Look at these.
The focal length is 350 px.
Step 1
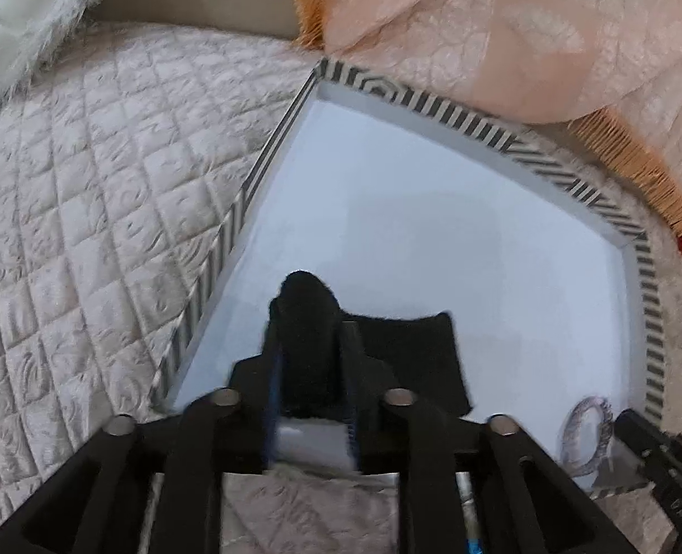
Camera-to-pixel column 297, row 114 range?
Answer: It's about 20 cm away.
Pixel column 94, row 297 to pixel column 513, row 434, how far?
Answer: About 19 cm, straight-line.
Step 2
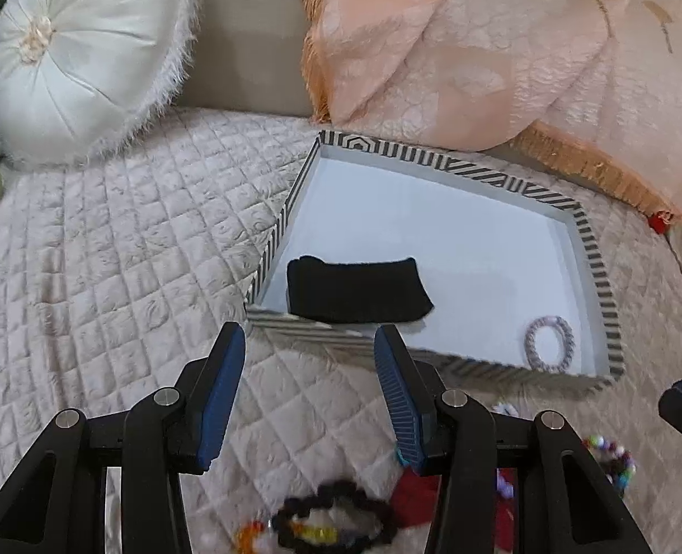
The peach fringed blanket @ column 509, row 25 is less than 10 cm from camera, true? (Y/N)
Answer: N
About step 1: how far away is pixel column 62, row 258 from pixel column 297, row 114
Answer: About 17 cm.
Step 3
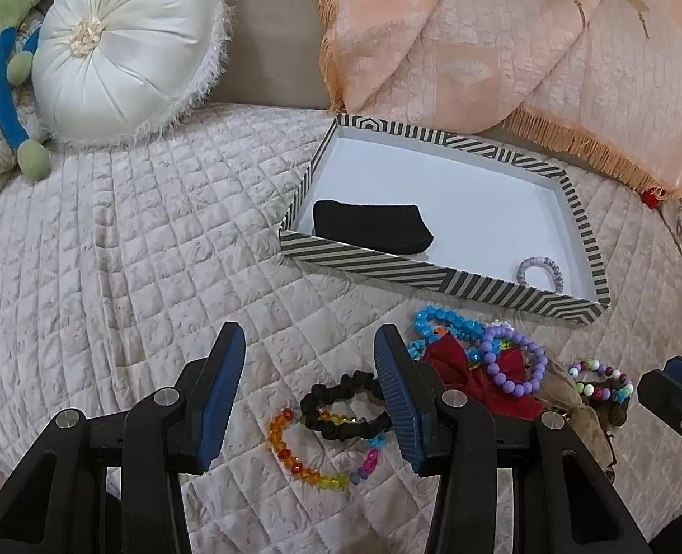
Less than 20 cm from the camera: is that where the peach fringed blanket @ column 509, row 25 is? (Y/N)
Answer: N
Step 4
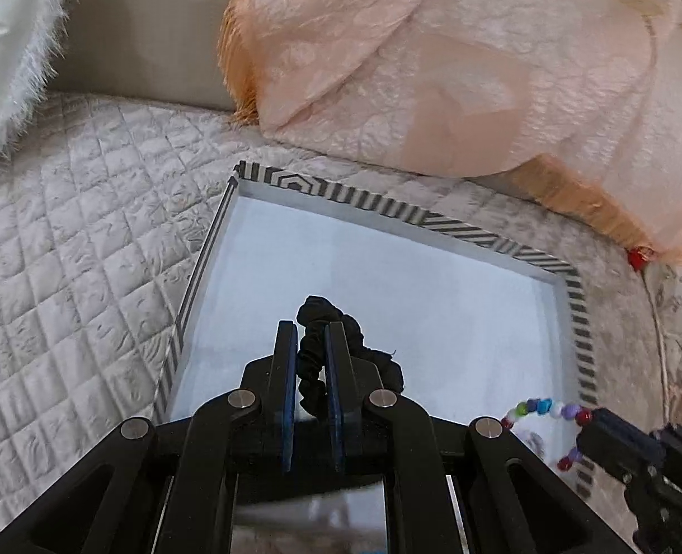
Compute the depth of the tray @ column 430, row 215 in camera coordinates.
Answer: Depth: 26 cm.
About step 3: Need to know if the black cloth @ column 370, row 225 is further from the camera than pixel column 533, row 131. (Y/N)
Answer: N
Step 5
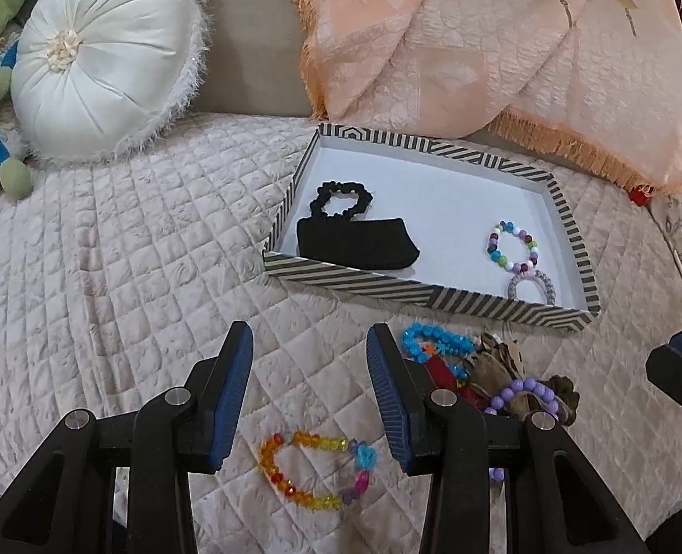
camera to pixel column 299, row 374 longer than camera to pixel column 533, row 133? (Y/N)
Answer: N
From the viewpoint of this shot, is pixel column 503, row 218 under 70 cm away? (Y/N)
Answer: Y
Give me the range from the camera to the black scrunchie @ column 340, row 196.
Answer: Somewhere near 38 cm.
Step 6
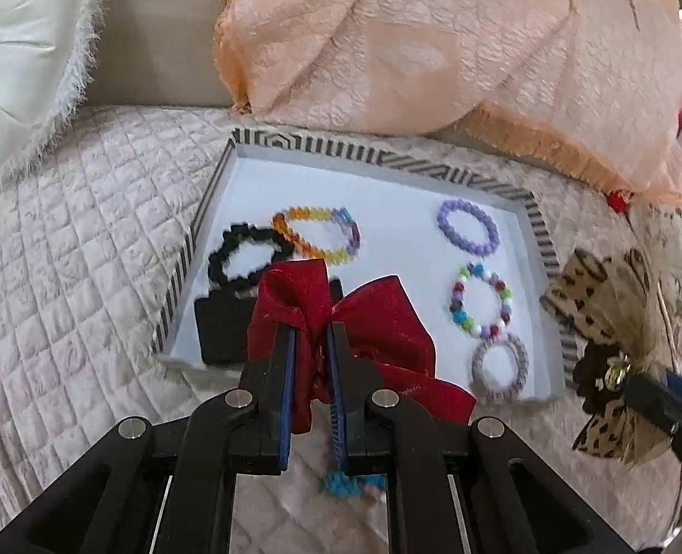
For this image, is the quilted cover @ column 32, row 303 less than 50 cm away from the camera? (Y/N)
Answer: Y
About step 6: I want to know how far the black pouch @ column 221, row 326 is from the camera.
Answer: That's 21 cm.
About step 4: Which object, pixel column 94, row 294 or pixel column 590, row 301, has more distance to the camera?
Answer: That's pixel column 590, row 301.
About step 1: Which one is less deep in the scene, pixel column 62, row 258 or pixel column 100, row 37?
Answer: Pixel column 62, row 258 is closest.
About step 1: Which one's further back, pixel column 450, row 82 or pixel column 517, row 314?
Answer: The more distant is pixel column 450, row 82.
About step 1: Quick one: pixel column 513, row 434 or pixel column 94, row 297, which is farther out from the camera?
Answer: Pixel column 94, row 297 is deeper.
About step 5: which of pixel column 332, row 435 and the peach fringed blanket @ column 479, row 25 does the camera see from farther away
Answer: The peach fringed blanket @ column 479, row 25 is more distant.
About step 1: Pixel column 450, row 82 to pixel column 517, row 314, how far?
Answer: 20 cm or so.
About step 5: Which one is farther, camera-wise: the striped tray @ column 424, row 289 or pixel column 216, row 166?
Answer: Pixel column 216, row 166 is deeper.
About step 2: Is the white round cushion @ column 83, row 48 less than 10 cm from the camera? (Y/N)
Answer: N
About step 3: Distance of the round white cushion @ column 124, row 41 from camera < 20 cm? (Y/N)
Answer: N
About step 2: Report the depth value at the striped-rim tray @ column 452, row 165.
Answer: 36 cm, roughly.
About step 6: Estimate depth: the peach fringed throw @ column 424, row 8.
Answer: About 28 cm from the camera.
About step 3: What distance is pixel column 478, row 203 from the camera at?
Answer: Its depth is about 38 cm.
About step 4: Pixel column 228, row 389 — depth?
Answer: It's about 19 cm away.
